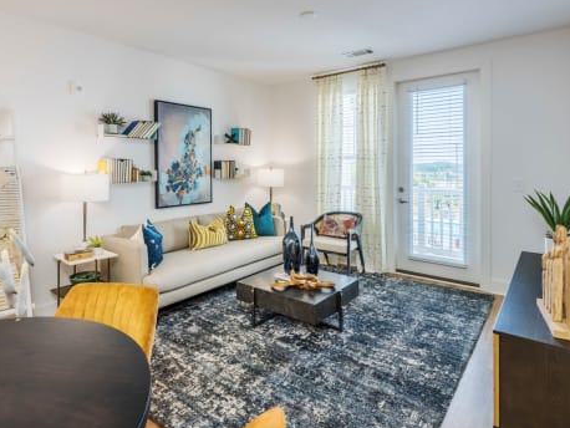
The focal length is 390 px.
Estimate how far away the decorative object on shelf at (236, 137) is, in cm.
521.9
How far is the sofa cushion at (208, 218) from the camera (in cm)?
467.6
